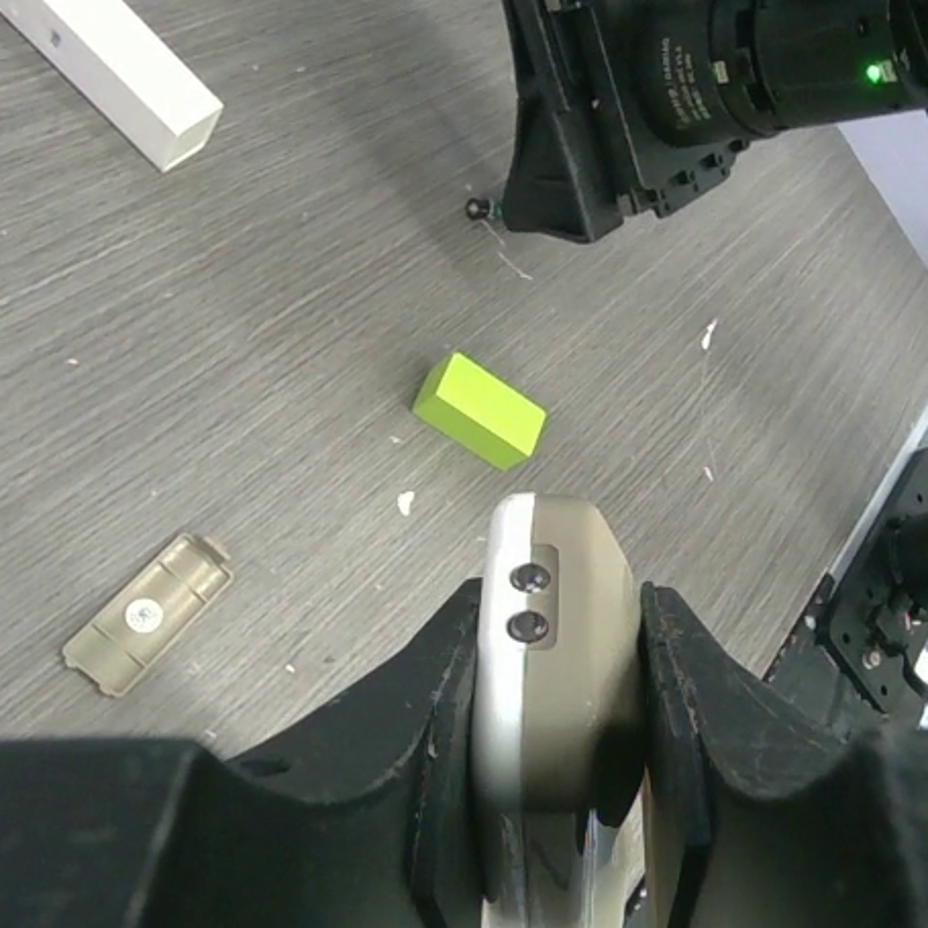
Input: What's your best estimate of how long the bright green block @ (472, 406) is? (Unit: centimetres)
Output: 5.3
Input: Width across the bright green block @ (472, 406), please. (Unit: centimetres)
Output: 3.3
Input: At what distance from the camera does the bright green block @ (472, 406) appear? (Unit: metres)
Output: 0.371
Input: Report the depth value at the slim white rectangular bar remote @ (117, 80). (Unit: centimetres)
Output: 31.9
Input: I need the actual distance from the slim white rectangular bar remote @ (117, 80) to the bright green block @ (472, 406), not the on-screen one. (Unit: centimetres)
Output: 17.7
